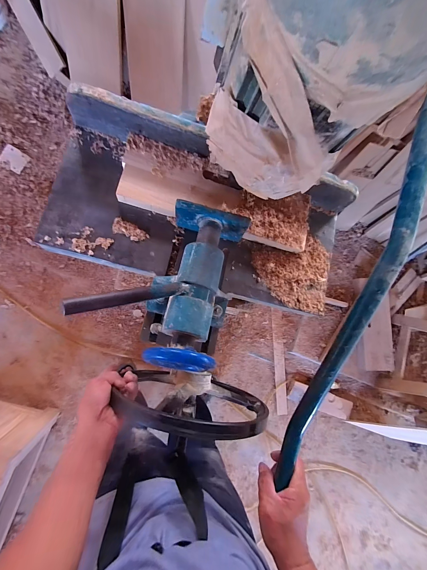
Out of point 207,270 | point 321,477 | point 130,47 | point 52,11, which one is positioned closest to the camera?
point 207,270

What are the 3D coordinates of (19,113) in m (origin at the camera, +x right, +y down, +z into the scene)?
(-0.960, -0.848, 1.220)

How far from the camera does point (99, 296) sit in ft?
0.86

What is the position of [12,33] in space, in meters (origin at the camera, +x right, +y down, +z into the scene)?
(-0.994, -1.245, 1.219)

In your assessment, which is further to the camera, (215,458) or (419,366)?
(419,366)

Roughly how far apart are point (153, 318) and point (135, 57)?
109.3 cm

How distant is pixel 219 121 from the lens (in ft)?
0.86

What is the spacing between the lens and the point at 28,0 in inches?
44.13

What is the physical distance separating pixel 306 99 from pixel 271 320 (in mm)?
1295

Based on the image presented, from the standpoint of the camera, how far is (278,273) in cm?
47.1

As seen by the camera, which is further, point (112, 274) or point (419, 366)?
point (419, 366)

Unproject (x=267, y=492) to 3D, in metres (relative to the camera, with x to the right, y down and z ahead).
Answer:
(0.082, 0.314, 0.374)

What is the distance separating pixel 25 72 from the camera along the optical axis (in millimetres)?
1233

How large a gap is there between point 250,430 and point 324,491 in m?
1.46

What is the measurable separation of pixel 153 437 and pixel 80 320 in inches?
27.71

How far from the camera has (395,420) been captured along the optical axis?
152.2cm

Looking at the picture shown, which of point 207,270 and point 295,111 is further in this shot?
point 207,270

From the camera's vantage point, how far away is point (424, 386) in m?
1.35

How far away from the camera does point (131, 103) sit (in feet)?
1.24

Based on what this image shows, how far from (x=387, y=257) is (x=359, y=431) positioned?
1.59 meters

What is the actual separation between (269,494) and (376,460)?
62.29 inches

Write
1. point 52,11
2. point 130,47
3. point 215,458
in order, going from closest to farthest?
point 215,458 < point 130,47 < point 52,11

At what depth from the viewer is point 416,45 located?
0.14 m
